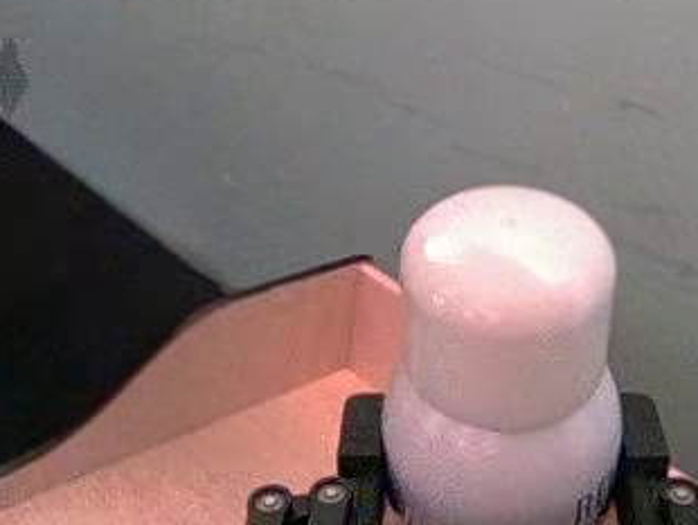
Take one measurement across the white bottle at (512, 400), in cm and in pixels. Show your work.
True size ≈ 3.7 cm
Edges: (387, 405), (616, 396)
Apparent size = sqrt((616 - 387)^2 + (405 - 396)^2) = 229 px
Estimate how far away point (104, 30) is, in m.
0.66
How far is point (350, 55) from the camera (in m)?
0.48
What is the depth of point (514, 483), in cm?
13.2
